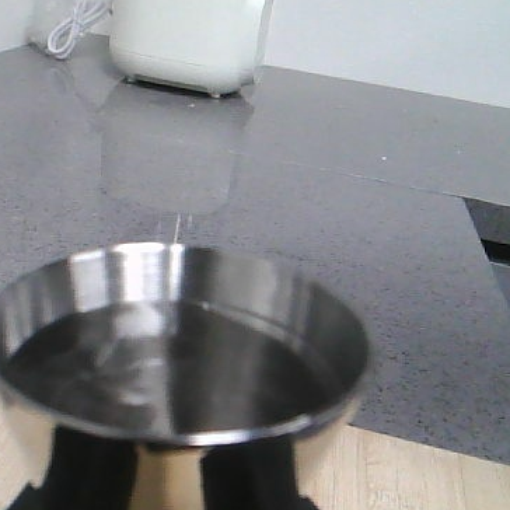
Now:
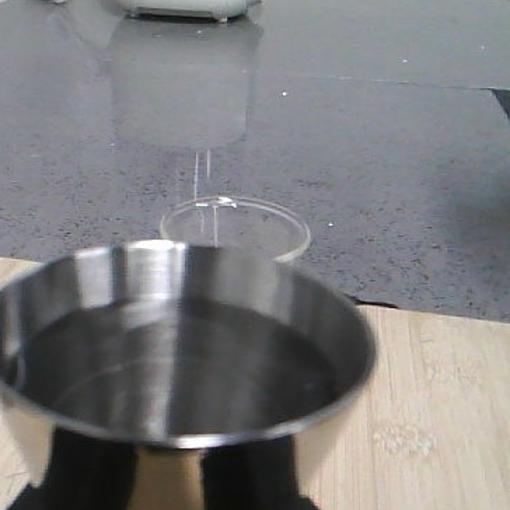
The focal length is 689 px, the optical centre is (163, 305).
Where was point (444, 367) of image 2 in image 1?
[386, 493]
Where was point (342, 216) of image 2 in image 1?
hidden
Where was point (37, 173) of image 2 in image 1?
[16, 236]
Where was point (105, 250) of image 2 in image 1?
moved
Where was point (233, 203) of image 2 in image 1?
hidden
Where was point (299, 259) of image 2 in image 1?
hidden
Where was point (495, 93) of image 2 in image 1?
[465, 201]
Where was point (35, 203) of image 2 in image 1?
[11, 269]
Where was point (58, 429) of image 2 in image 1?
on the gripper
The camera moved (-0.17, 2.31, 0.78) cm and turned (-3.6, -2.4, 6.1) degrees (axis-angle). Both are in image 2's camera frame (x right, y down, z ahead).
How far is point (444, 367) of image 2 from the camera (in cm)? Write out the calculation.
Match in image 1: (386, 493)
Lens distortion: small
Without the rotation = (386, 493) rotated by (3.6, 2.4, -6.1) degrees = (431, 424)
Parallax in y = 424 - 367 = 57 px
Pixels from centre = 424 - 305 = 119 px
Depth = (focal length * move down - pixels from centre * move ahead) / parallax = (689 * 2.31 - 119 * 0.78) / 57 = (1591.59 - 92.82) / 57 = 1498.77 / 57 = 26.3 cm
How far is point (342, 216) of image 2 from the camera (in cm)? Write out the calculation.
Match in image 1: hidden, so can't triangulate
Depth ~ 42.2 cm
